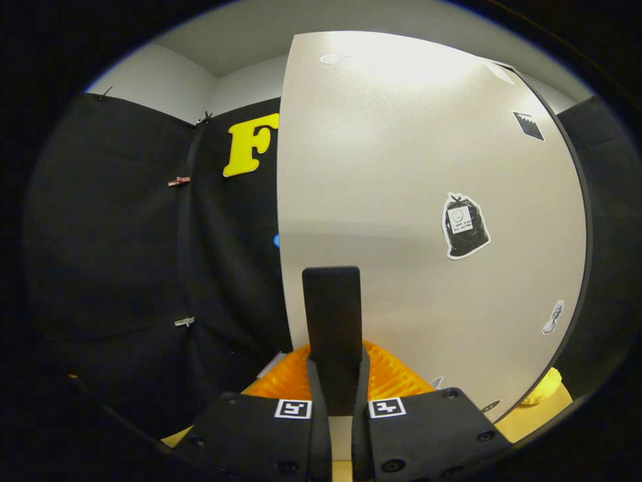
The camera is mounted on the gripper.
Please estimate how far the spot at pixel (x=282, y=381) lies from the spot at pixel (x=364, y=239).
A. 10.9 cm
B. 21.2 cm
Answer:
A. 10.9 cm
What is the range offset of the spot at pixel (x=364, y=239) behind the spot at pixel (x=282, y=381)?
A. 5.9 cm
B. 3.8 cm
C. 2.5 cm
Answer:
A. 5.9 cm
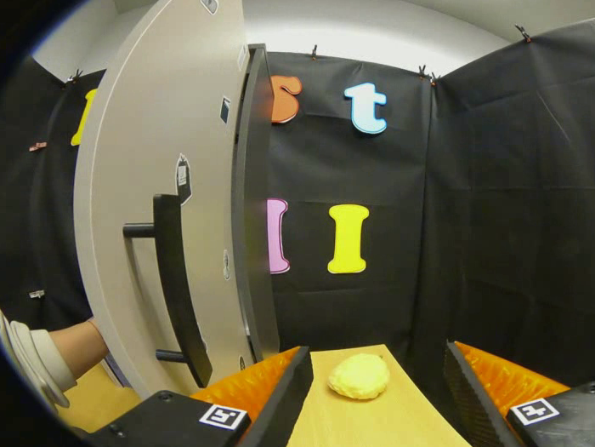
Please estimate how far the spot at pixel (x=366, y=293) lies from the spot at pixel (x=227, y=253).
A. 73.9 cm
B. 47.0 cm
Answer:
A. 73.9 cm
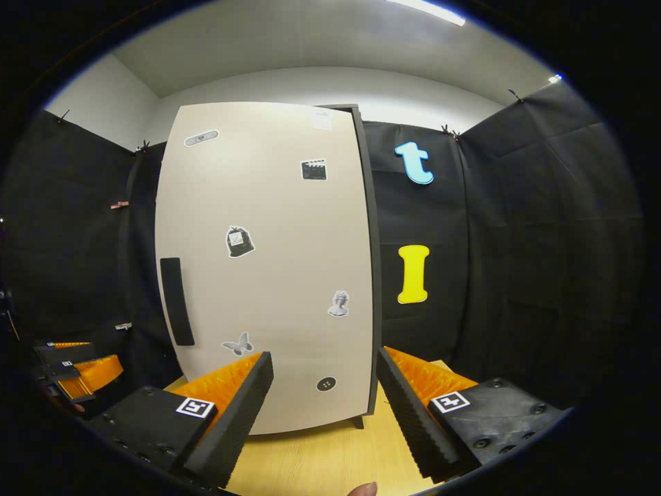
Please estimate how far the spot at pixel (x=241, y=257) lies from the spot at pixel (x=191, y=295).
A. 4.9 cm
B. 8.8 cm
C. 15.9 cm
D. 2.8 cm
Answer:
B. 8.8 cm
